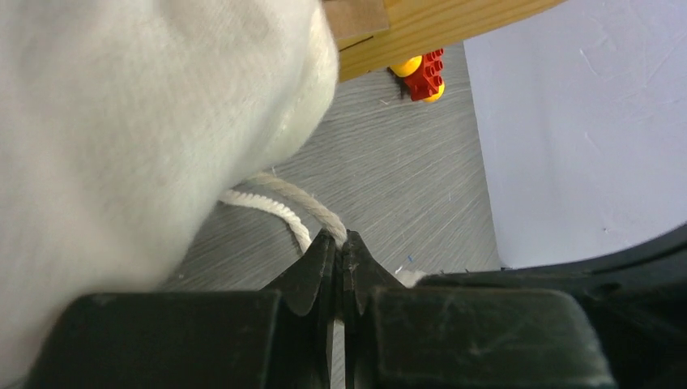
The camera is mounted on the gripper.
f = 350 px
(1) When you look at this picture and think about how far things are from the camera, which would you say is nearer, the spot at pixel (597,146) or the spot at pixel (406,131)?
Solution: The spot at pixel (406,131).
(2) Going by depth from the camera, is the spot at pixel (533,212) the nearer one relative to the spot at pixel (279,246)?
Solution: Nope.
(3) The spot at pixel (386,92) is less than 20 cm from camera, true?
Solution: Nope.
